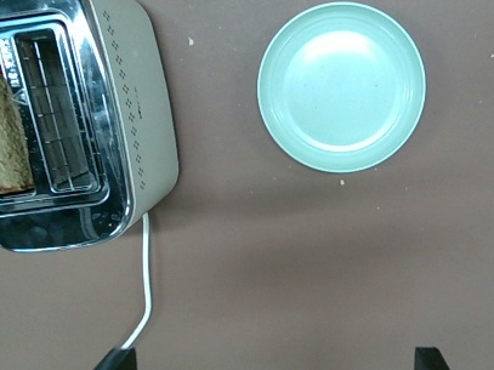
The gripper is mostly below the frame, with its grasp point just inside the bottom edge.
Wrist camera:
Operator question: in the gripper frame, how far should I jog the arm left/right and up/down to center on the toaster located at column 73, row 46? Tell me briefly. Shift 18.6 centimeters left and 15.3 centimeters up.
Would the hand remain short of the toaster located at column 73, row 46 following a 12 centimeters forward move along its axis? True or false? True.
